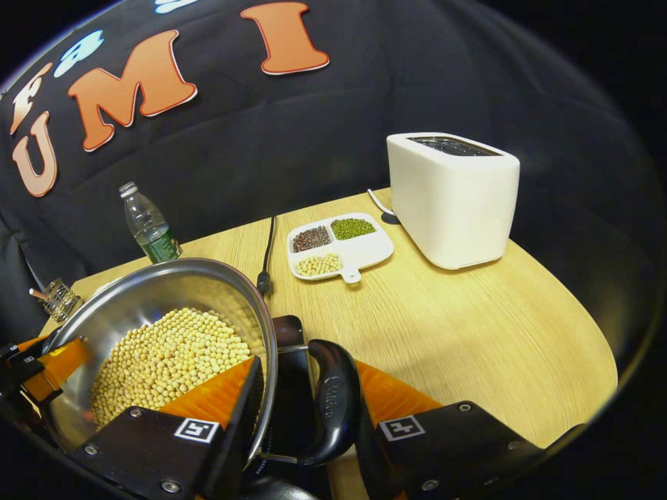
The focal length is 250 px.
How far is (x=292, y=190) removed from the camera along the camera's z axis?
621 mm

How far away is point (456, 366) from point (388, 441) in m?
0.196

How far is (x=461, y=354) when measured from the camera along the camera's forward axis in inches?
8.52

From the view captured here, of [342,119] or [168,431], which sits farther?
[342,119]

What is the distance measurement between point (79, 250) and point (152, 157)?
47.7 cm

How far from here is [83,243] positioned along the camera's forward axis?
0.509 meters

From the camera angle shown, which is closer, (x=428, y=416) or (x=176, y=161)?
(x=428, y=416)

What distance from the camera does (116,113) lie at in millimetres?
350

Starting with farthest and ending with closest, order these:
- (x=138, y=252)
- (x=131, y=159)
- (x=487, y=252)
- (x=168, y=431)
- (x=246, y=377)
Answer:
(x=138, y=252)
(x=131, y=159)
(x=487, y=252)
(x=246, y=377)
(x=168, y=431)

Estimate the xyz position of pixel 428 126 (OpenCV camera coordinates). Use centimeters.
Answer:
(27.5, -38.6, 58.8)

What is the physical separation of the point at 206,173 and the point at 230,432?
0.619 meters

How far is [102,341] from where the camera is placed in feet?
0.535

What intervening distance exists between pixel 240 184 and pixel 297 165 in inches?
5.88

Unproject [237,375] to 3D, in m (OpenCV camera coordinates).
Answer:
(-0.046, 0.070, 0.104)

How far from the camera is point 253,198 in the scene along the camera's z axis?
0.610 meters

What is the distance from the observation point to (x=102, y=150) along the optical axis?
15.36 inches

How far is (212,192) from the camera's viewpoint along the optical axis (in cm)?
57.0

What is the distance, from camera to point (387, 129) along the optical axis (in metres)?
0.572

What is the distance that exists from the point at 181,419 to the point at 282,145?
0.604 meters

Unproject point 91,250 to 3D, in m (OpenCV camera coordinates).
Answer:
(-0.773, -0.027, 0.535)

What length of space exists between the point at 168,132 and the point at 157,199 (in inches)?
8.15

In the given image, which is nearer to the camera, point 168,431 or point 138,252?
point 168,431

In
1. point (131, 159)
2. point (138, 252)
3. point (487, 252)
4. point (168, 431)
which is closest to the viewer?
point (168, 431)
